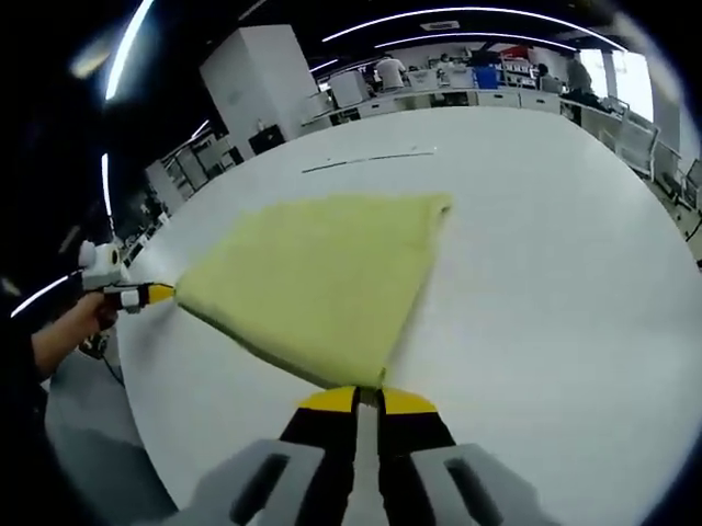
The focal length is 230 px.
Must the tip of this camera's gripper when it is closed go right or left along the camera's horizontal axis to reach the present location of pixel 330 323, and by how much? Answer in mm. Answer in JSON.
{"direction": "left", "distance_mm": 34}

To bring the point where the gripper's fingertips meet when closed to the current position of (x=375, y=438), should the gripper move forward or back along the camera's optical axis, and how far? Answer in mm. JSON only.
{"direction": "back", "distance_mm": 26}

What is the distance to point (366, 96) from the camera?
1905 mm

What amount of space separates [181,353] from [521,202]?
0.408m

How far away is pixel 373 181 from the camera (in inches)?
12.28

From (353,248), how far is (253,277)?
0.115 metres

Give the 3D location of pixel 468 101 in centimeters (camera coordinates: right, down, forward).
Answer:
(197.1, -337.1, 303.4)

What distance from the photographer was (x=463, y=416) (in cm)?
9.7

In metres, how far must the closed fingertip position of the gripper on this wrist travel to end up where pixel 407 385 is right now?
0.016

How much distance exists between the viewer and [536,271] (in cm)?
13.7

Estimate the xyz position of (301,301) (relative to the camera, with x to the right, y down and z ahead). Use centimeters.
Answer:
(-5.1, 1.7, 18.3)

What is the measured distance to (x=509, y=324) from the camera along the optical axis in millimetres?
121

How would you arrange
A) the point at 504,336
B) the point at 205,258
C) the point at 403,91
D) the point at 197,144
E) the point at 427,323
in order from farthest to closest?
the point at 197,144 → the point at 403,91 → the point at 205,258 → the point at 427,323 → the point at 504,336

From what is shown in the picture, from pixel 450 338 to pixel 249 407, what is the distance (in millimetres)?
145

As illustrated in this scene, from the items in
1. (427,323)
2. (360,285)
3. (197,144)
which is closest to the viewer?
(427,323)

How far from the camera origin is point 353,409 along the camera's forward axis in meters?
0.088

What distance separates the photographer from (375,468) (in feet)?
0.296

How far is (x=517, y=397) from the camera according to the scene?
0.092 m

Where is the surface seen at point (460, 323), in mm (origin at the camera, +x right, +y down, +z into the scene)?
(60, 27, 134)

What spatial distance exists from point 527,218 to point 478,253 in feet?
0.244

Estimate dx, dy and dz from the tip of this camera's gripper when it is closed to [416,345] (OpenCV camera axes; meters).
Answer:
(0.020, -0.016, 0.006)

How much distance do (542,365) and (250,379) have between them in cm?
19.7

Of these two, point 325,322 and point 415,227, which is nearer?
point 325,322

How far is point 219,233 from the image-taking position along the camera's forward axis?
397 mm

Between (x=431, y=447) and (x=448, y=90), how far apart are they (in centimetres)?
233.8

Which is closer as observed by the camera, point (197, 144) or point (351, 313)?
point (351, 313)

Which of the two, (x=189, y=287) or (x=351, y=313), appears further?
(x=189, y=287)
